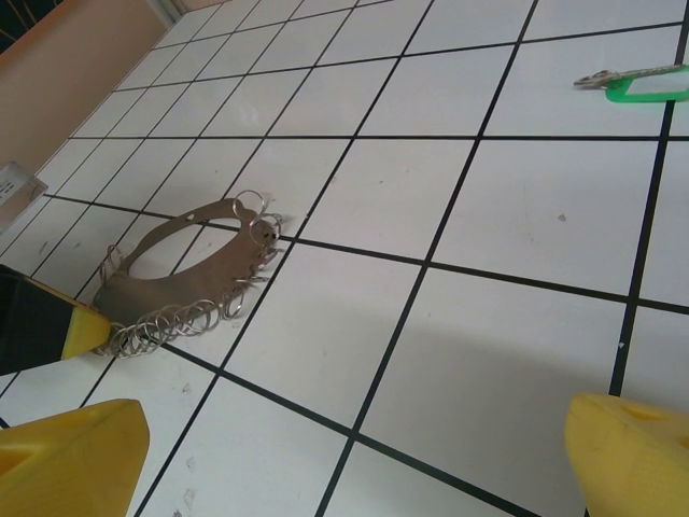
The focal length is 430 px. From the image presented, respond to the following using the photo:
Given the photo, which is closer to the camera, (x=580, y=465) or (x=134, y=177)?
(x=580, y=465)

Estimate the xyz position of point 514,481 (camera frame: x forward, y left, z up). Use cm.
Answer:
(16.8, -6.8, -8.7)

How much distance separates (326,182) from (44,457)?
269 mm

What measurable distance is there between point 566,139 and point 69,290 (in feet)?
1.369

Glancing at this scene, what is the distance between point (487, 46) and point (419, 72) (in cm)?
5.5

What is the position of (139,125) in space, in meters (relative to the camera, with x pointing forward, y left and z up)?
(0.532, 0.258, 0.173)

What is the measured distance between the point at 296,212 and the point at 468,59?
18.1 cm

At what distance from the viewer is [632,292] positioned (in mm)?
189

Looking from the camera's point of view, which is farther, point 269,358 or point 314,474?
point 269,358

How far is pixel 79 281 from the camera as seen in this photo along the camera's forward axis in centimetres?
38.6

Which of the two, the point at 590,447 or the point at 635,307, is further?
the point at 635,307

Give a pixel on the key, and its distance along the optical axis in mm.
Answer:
[635,84], 246 mm

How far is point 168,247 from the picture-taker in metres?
0.357

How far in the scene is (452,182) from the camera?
267 mm

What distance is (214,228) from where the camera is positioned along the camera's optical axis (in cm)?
34.5

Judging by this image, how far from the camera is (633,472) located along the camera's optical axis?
7.2 centimetres

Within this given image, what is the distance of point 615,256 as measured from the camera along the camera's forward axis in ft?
0.656

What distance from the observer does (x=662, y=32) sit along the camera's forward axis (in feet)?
0.866

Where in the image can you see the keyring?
[162, 275]
